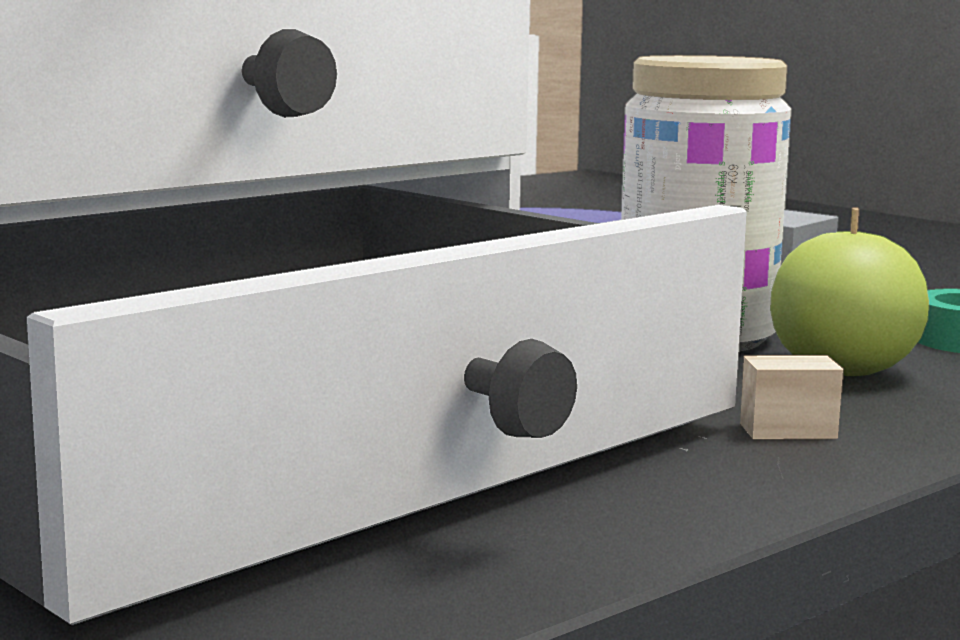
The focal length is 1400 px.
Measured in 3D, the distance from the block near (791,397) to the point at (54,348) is 271 millimetres.
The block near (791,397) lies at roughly 485 millimetres from the camera.
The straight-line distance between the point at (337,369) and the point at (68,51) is 131 millimetres.
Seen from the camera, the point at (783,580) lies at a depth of 398 millimetres.
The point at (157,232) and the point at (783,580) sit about 277 millimetres from each other.
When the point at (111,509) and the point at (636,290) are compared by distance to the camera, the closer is the point at (111,509).
